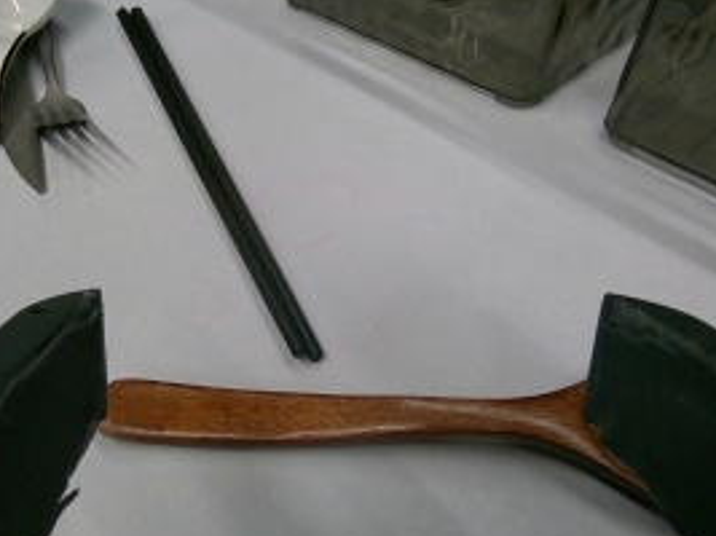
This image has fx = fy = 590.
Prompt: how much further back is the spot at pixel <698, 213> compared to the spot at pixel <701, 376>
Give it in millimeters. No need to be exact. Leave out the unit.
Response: 113

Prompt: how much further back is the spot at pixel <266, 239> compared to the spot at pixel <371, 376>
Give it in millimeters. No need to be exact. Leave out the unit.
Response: 34

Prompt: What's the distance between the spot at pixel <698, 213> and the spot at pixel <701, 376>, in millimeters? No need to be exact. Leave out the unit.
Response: 131

